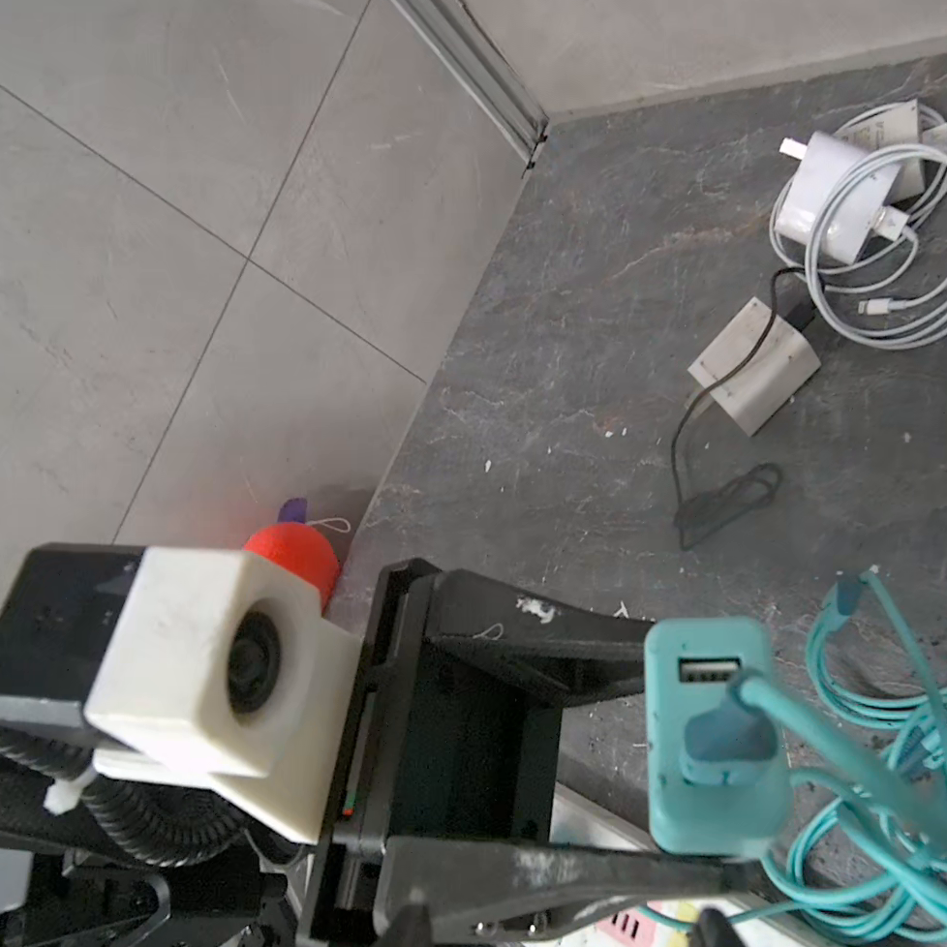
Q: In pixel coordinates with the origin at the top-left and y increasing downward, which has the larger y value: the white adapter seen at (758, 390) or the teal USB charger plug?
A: the teal USB charger plug
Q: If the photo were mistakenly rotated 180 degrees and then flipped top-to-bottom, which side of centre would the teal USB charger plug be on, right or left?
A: left
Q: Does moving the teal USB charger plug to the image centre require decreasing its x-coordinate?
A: yes
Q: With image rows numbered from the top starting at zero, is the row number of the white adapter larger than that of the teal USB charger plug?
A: no
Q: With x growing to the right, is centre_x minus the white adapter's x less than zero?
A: yes
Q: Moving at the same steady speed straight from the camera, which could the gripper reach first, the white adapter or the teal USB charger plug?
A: the teal USB charger plug
